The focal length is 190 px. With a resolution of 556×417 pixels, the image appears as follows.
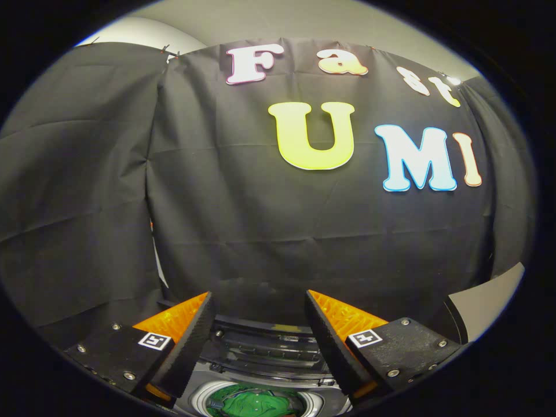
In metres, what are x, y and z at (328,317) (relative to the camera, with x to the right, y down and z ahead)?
(0.033, 0.077, 0.098)

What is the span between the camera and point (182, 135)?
597mm

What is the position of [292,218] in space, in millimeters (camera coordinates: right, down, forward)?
(53, 39, 674)

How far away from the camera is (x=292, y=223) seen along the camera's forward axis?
67.5 centimetres

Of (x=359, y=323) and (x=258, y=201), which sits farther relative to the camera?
(x=258, y=201)

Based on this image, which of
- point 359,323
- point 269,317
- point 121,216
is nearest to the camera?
point 359,323

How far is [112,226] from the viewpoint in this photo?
0.430 meters

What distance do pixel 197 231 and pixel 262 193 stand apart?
0.927ft

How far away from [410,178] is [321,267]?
0.532 metres

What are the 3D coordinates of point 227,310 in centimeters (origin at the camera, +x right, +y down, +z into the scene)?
(-19.4, 47.1, 64.0)

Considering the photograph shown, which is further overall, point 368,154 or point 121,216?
point 368,154

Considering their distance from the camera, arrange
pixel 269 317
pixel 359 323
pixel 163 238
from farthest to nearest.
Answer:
1. pixel 269 317
2. pixel 163 238
3. pixel 359 323

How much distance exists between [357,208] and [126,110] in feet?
3.259

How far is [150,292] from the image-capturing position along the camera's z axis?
493 mm

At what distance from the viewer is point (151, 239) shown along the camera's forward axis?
0.558m

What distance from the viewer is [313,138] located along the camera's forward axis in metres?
0.664

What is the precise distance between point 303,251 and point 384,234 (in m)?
0.326

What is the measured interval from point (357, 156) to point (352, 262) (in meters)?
0.463

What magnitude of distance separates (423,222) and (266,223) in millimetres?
632

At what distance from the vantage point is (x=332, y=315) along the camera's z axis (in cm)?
10.0

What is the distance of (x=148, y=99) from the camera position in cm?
53.7

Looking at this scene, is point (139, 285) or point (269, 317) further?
point (269, 317)

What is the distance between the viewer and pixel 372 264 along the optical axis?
65.5 centimetres
